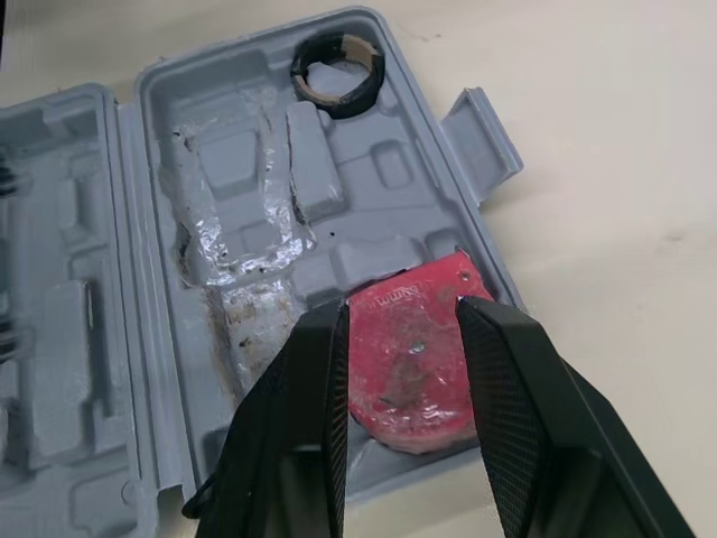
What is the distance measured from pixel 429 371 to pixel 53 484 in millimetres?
131

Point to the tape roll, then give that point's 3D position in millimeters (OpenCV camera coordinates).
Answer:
(337, 107), at (-10, -71, 194)

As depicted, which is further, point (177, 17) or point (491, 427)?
point (177, 17)

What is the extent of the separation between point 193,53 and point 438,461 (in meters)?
0.202

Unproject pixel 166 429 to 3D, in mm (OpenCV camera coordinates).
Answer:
(-64, 53, 143)

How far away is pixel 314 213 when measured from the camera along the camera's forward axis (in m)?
0.177

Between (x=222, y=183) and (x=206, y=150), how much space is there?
20mm

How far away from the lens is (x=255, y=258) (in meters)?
0.176

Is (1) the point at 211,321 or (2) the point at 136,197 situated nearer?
(1) the point at 211,321

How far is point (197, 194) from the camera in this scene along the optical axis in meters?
0.191

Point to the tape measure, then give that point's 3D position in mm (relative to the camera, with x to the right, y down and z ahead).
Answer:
(415,349), at (18, 27, 145)

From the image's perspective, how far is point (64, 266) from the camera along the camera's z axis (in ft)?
0.587

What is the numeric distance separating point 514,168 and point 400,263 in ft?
0.169

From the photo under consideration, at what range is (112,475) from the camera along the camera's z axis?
0.476 ft

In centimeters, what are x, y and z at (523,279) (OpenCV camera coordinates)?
(6.3, 0.5, 17.1)

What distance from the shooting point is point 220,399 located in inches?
5.89

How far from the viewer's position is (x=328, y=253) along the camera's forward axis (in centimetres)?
16.9

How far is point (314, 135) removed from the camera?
0.611 feet
